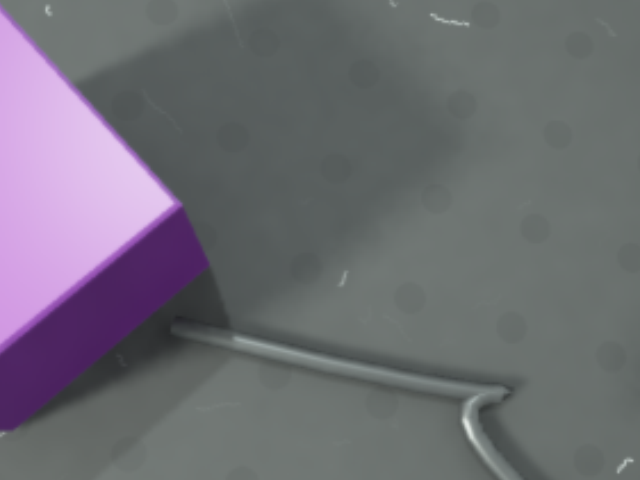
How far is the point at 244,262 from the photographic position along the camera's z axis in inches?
8.46

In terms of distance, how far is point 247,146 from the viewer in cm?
22.2

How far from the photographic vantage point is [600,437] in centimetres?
20.9

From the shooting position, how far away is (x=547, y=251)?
0.720ft

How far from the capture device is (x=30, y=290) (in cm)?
14.9

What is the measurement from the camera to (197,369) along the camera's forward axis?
0.208 meters
